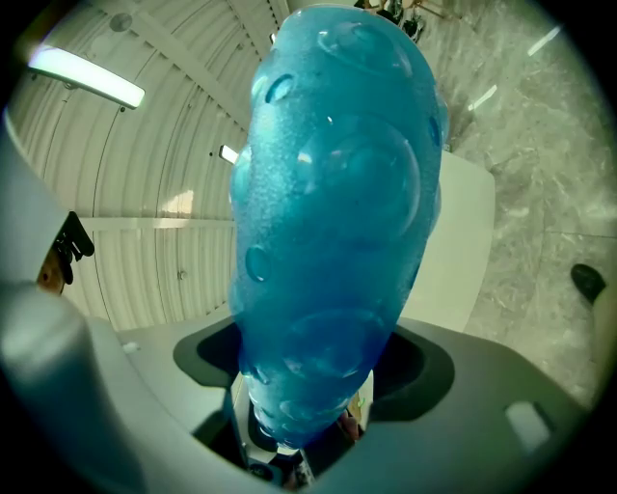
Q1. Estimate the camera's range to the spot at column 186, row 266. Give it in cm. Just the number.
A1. 152.7

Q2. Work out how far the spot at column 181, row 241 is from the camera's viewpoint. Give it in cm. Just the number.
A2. 143.4

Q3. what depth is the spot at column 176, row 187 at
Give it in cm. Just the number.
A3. 125.8

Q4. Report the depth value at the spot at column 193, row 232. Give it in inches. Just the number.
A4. 61.9

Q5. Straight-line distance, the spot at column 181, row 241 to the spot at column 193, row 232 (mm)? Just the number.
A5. 196

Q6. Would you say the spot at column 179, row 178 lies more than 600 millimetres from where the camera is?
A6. yep

